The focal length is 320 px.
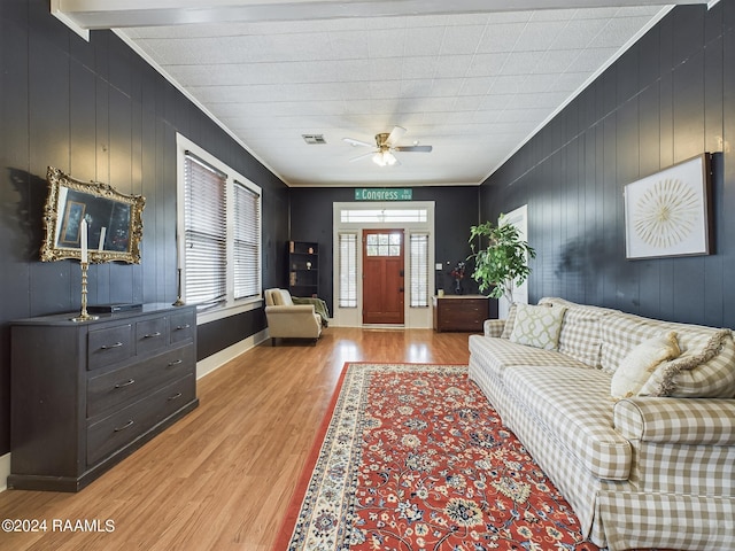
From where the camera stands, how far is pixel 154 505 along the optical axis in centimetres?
164

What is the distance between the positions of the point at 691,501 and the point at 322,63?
145 inches

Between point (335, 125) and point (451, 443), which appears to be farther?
point (335, 125)

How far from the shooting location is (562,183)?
3.64m

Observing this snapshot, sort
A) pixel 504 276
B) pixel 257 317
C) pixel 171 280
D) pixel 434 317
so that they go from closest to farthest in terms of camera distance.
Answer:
1. pixel 171 280
2. pixel 504 276
3. pixel 257 317
4. pixel 434 317

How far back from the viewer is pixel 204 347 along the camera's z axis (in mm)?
3725

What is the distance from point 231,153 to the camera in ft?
14.4

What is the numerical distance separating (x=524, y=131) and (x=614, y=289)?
2.53 meters

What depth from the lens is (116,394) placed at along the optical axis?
1.99m

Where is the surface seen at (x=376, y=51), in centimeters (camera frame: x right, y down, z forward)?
(7, -188, 271)

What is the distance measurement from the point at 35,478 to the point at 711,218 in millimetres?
4153

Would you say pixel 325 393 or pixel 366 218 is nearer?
pixel 325 393

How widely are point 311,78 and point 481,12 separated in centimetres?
166

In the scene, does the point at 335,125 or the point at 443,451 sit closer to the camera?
the point at 443,451

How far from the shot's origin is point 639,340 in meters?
2.06

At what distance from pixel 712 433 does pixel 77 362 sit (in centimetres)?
302

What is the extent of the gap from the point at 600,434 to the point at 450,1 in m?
2.47

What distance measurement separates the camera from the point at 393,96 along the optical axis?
3.42 meters

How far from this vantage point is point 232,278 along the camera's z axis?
14.4 feet

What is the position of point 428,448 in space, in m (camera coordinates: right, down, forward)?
(0.41, 1.16, 2.17)

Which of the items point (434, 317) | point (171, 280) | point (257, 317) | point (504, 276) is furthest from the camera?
point (434, 317)

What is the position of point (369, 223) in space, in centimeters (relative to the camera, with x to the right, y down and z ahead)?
(4, -114, 703)

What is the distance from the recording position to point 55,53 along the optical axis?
6.69 feet
